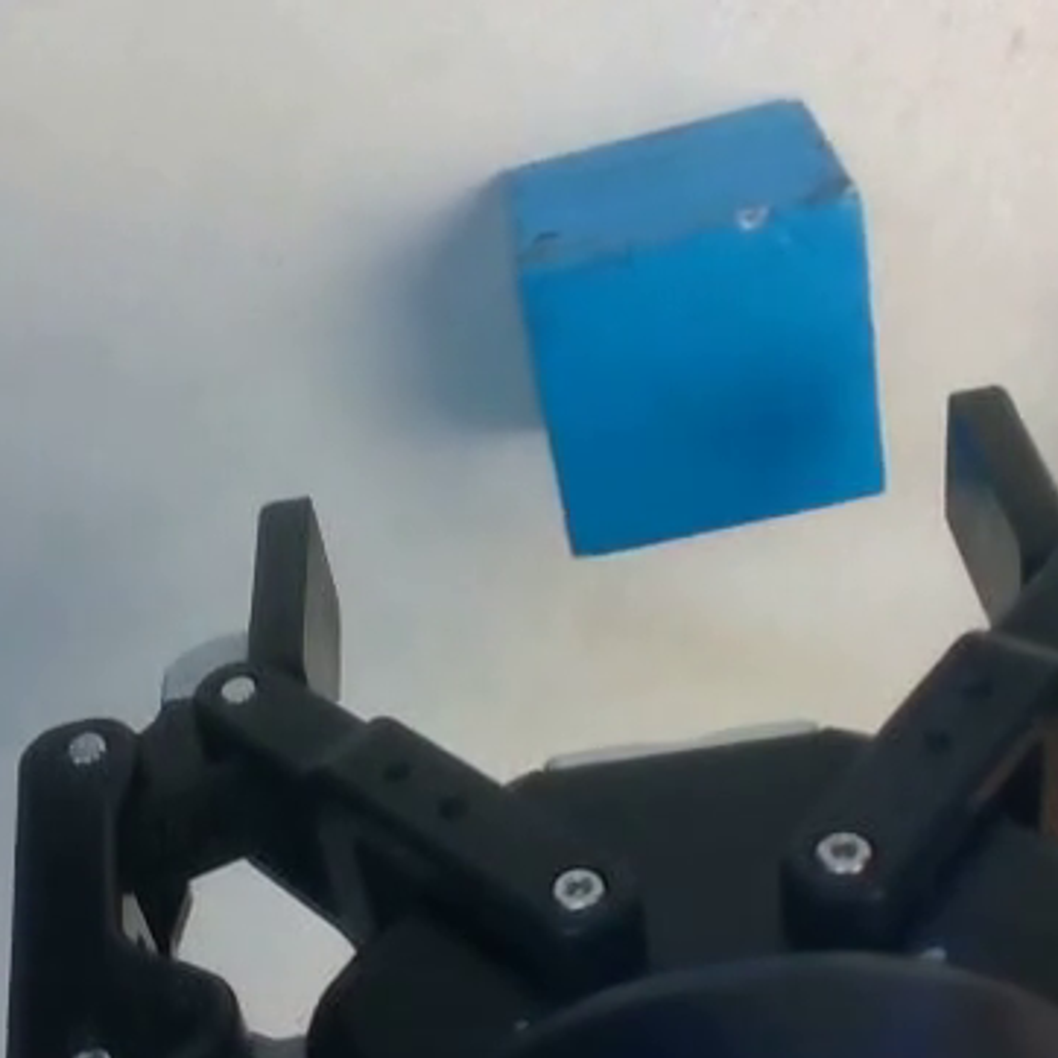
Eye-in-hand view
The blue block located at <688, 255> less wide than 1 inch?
Nope.
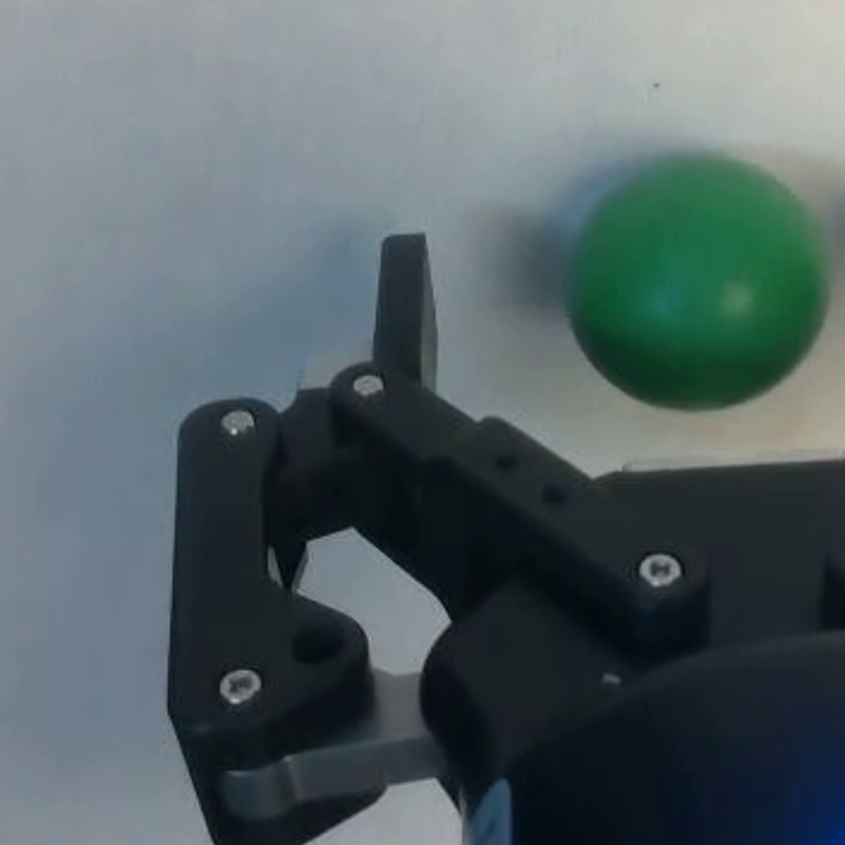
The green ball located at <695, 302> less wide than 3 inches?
Yep.
